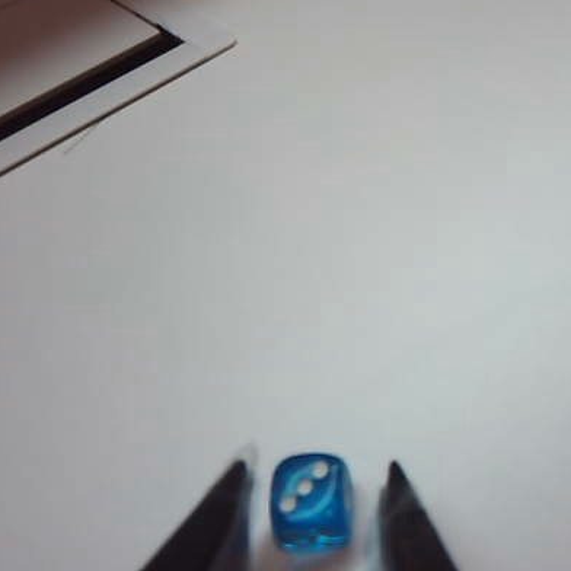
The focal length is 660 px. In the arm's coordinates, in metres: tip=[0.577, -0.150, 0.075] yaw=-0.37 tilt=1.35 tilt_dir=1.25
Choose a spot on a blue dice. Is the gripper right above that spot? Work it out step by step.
Blue dice: at (312, 504)
Spot straight below the gripper: (324, 504)
Gap right in the image ≈ -0.002 m
Gap up in the image ≈ 0.000 m
Image right, in the arm's axes = (cos(yaw), sin(yaw)) = (cos(-0.37), sin(-0.37)) = (0.932, -0.362)
Image up, in the arm's axes = (-sin(yaw), cos(yaw)) = (0.362, 0.932)
Move = gap right × image right + gap up × image up = -0.002 × (0.932, -0.362) + 0.000 × (0.362, 0.932) = (-0.002, 0.001) m
New position = tip + move = (0.577, -0.150) + (-0.002, 0.001) = (0.575, -0.149) m
Distance to move = √((-0.002)² + 0.001²) = 0.002 m
Lined up (within 0.02 m)? 0.002 < 0.02, so yes
